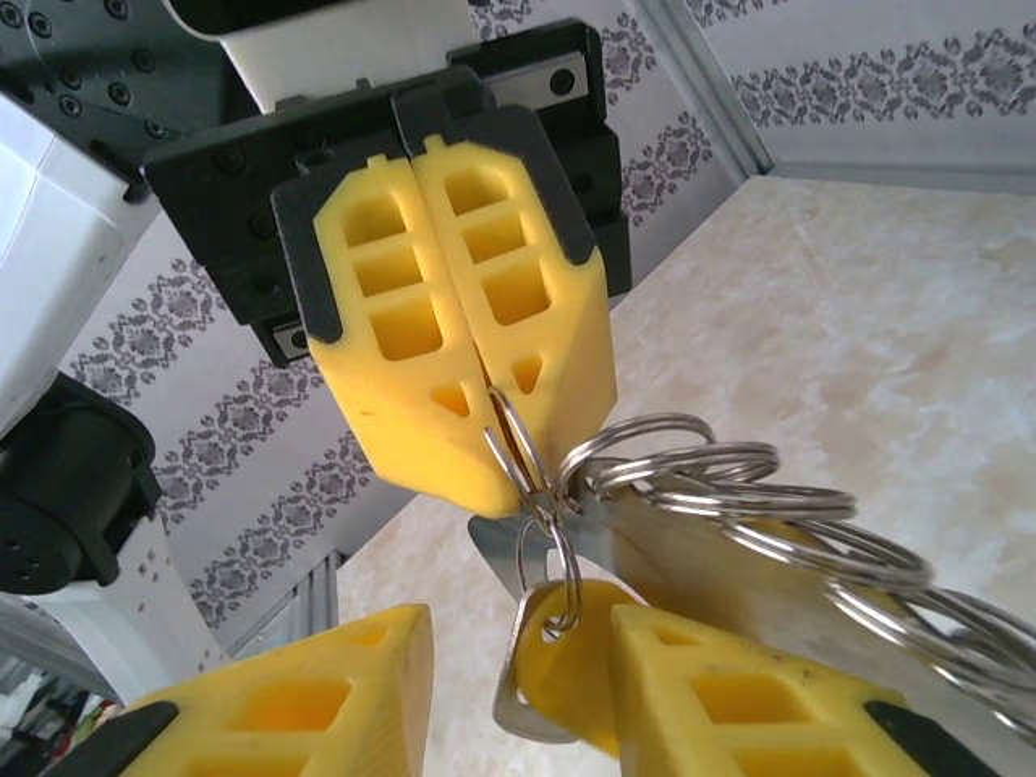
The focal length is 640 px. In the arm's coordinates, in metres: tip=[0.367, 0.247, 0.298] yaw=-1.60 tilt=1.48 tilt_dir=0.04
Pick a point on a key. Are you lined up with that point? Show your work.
Key: pixel (572, 656)
Spot straight below the gripper: (522, 635)
Offset right in the image ~ 0.006 m
Offset up in the image ~ -0.003 m
Image right, in the arm's axes = (cos(yaw), sin(yaw)) = (cos(-1.60), sin(-1.60)) = (-0.029, -1.000)
Image up, in the arm's axes = (-sin(yaw), cos(yaw)) = (1.000, -0.029)
Move = offset right * image right + offset up * image up = 0.006 * (-0.029, -1.000) + (-0.003) * (1.000, -0.029) = (-0.003, -0.006) m
Target = tip + move = (0.367, 0.247) + (-0.003, -0.006) = (0.364, 0.241) m
Distance to move = sqrt((-0.003)**2 + (-0.006)**2) = 0.007 m
Lined up (within 0.02 m)? 0.007 < 0.02, so yes
